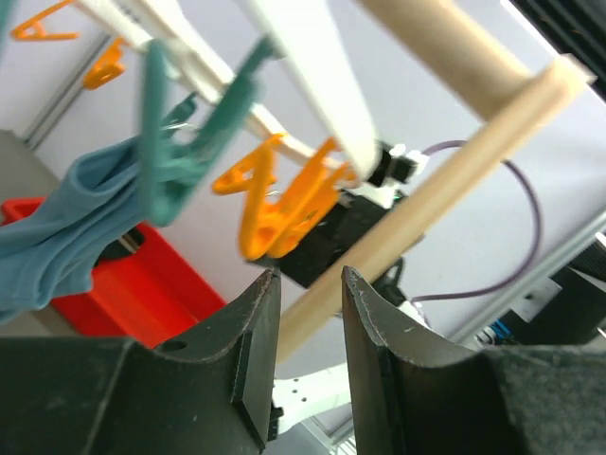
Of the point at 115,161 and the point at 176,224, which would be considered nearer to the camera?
the point at 115,161

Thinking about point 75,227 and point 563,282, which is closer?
point 75,227

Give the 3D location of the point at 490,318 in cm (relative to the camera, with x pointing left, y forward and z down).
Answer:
(-39.9, 80.5, 19.7)

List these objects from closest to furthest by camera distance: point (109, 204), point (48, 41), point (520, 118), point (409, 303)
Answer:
1. point (520, 118)
2. point (109, 204)
3. point (409, 303)
4. point (48, 41)

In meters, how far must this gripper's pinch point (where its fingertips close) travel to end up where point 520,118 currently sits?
0.115

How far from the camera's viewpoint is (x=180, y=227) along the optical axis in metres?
0.880

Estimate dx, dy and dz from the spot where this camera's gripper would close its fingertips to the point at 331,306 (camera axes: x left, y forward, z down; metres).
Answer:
(-0.011, 0.036, 0.020)

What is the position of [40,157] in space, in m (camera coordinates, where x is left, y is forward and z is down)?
(0.662, 0.904, -0.174)

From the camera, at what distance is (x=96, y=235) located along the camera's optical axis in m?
0.344

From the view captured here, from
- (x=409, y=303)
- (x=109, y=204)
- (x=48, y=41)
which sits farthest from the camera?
(x=48, y=41)

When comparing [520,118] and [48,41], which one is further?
[48,41]

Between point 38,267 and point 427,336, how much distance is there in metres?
0.364

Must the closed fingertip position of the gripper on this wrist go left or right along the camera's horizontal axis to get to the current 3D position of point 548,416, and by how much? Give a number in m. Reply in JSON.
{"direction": "right", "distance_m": 0.018}

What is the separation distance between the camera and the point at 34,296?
1.072 ft

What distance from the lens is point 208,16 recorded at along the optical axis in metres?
0.811

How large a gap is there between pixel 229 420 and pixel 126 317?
71.0 centimetres

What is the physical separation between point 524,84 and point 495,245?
712mm

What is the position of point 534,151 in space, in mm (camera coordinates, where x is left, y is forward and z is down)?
(-468, 756, -159)

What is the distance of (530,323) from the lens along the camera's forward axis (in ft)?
2.847

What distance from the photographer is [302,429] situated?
83.5 centimetres

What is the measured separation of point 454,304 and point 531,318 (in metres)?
0.213

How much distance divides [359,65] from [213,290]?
58.8cm

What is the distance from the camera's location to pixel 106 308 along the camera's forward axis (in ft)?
1.852

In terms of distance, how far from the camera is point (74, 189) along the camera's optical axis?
29.9 centimetres

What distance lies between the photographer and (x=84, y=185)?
33.9cm

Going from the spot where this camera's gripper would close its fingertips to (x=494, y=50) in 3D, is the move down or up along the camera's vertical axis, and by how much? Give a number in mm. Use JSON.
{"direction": "up", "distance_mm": 101}

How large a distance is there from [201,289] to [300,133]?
0.415 m
